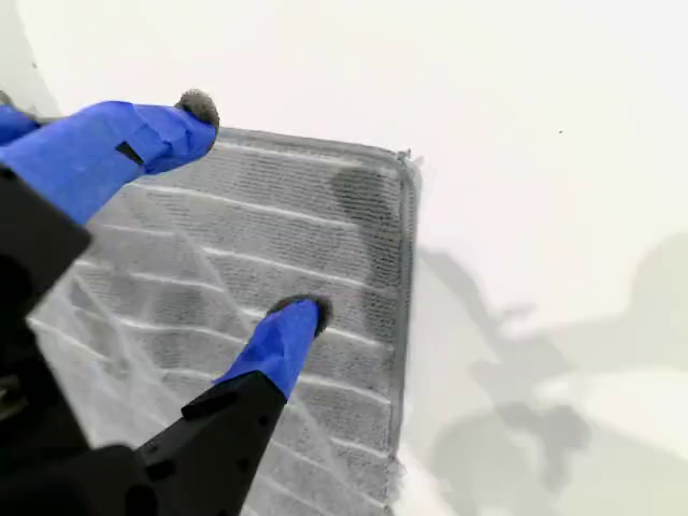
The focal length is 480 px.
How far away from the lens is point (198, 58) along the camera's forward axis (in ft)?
0.790

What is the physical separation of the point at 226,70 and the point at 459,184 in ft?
0.418

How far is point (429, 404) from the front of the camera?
0.214 meters

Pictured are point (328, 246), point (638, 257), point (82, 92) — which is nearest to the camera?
point (638, 257)

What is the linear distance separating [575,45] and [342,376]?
0.553 ft

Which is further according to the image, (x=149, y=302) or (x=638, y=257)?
(x=149, y=302)

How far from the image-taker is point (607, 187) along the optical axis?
0.162 meters

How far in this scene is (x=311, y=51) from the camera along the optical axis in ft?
0.684

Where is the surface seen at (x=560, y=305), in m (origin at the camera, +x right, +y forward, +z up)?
(0.077, 0.177, -0.018)

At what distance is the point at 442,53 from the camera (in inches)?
7.10

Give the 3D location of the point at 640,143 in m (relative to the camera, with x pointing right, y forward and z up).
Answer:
(0.093, 0.154, 0.036)

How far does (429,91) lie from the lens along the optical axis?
0.609 ft

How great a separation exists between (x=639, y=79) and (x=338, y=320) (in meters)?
0.151

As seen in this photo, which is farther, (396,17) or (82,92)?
(82,92)

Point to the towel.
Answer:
[323, 237]

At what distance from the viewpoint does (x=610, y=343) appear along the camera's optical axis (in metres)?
0.171

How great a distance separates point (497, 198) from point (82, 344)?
0.314 m

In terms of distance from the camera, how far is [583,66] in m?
0.158
